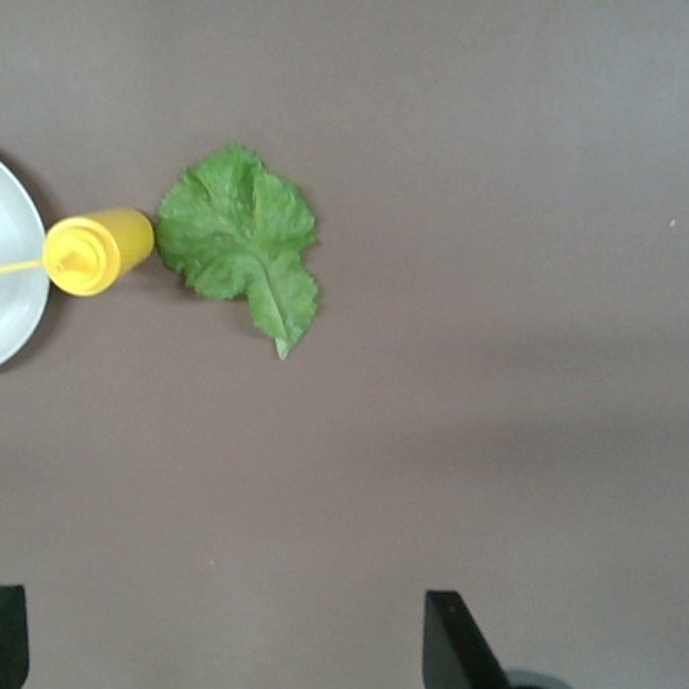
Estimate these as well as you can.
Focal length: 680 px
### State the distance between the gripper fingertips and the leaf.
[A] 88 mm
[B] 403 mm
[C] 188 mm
B

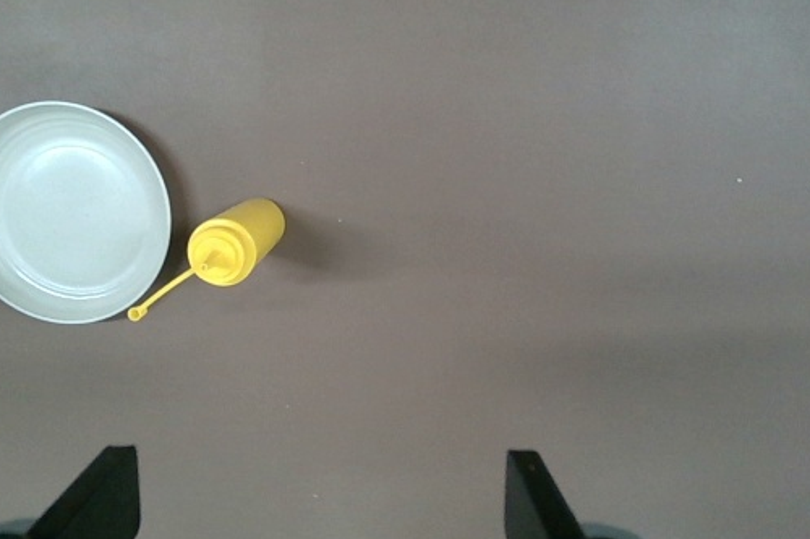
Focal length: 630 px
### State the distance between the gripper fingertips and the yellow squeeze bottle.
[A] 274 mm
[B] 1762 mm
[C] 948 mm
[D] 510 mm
A

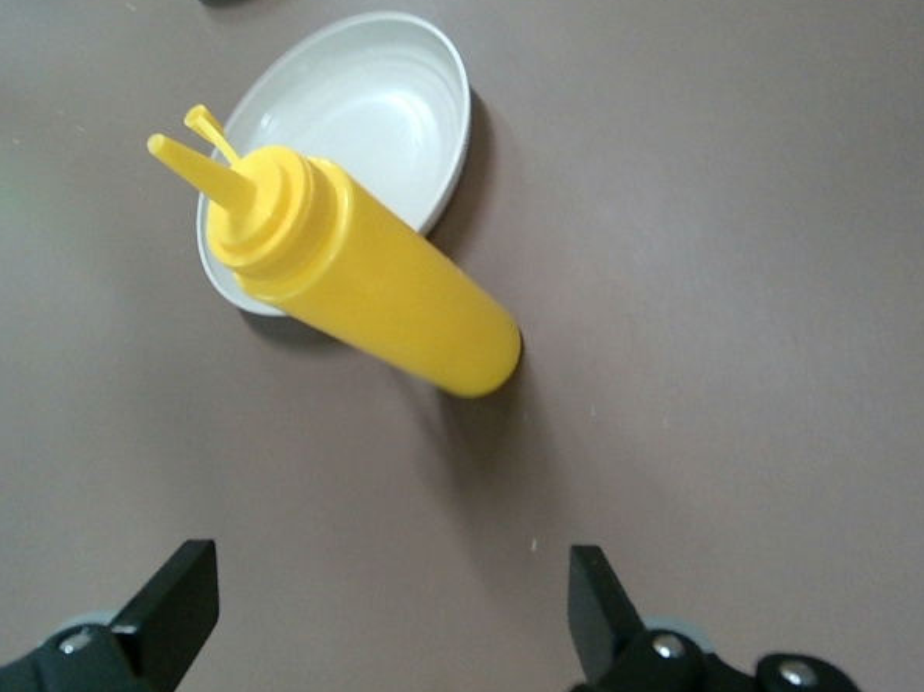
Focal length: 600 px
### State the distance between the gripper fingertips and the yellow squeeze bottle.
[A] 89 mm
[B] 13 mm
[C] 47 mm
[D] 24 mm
A

